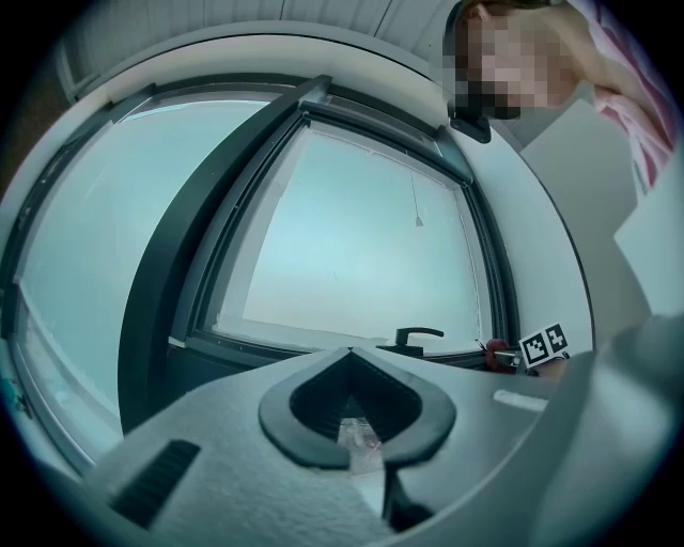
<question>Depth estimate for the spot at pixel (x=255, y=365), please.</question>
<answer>I'd estimate 7.7 inches.</answer>
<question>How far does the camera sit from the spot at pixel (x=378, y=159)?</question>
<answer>22.3 inches or so.</answer>
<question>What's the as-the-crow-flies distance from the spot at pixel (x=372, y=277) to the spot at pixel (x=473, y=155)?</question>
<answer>Somewhere around 38.0 inches.</answer>
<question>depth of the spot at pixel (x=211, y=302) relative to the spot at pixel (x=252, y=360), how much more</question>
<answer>Roughly 1.2 inches farther from the camera.</answer>
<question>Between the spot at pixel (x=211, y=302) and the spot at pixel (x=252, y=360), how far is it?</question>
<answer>Close to 5.0 inches.</answer>
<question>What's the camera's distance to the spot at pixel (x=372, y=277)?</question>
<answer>The spot at pixel (x=372, y=277) sits about 15.4 inches away.</answer>
